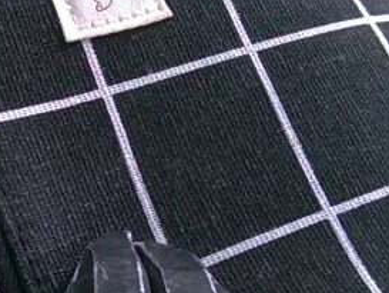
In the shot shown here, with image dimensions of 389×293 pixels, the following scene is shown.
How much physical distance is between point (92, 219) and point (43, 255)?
0.038 feet

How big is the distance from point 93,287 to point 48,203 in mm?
33

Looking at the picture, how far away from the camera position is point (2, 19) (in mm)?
112

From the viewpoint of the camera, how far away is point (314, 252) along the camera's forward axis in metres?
0.12

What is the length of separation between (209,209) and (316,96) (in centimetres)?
3.9

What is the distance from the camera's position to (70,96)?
11.1 centimetres

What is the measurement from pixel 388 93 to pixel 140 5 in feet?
0.20

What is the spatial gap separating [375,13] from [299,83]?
33 millimetres

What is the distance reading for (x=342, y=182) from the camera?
12.6 centimetres

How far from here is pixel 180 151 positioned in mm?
115

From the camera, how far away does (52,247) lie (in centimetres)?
9.7

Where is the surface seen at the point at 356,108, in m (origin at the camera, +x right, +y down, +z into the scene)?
(0.036, -0.008, 0.135)

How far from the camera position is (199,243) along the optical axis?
0.11 metres

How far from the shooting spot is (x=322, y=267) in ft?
0.38

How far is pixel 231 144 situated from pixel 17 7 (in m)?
0.05

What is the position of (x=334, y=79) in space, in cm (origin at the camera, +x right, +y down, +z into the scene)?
(3.1, -1.5, 13.6)

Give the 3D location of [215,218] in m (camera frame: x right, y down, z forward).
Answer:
(0.004, 0.014, 0.112)

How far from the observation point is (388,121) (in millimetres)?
137
